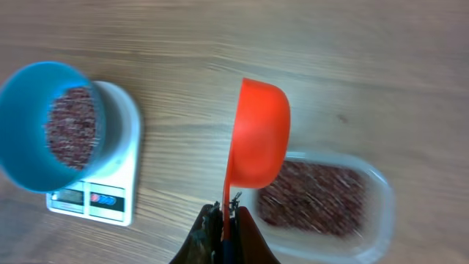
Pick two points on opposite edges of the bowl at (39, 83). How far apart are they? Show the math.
Actual size ≈ 16.6 cm
Edges: (52, 61), (52, 191)
Size in the image = 191 - 61 = 130 px
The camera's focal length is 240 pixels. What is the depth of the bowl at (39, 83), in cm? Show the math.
Depth = focal length × actual size / size in the image = 240 × 16.6 / 130 = 30.6 cm
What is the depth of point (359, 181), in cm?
29.1
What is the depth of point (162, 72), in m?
0.380
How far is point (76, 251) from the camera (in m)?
0.398
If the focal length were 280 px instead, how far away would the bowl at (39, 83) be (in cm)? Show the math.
Depth = focal length × actual size / size in the image = 280 × 16.6 / 130 = 35.8 cm
